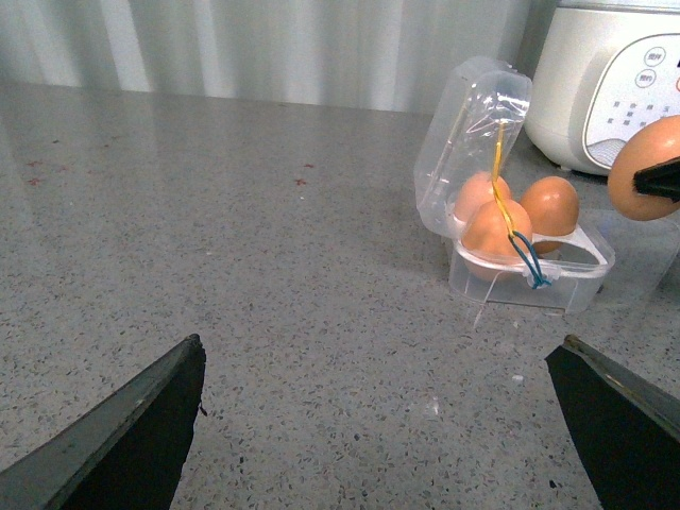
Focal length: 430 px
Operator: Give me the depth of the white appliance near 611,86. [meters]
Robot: 0.415
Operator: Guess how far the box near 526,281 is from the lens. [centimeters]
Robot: 26.1
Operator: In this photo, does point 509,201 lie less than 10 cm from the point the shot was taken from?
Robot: nope
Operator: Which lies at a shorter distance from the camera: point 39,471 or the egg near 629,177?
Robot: point 39,471
